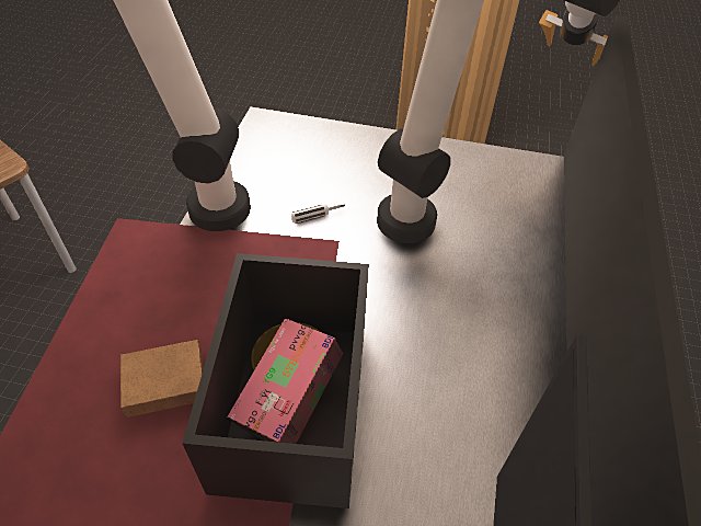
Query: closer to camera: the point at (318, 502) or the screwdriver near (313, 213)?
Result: point at (318, 502)
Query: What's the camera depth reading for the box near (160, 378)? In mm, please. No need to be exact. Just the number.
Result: 889
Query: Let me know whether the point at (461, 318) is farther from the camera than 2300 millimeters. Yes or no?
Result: no
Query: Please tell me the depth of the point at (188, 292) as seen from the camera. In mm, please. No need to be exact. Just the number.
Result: 1041
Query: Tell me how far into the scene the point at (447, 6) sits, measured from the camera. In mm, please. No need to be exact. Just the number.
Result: 852
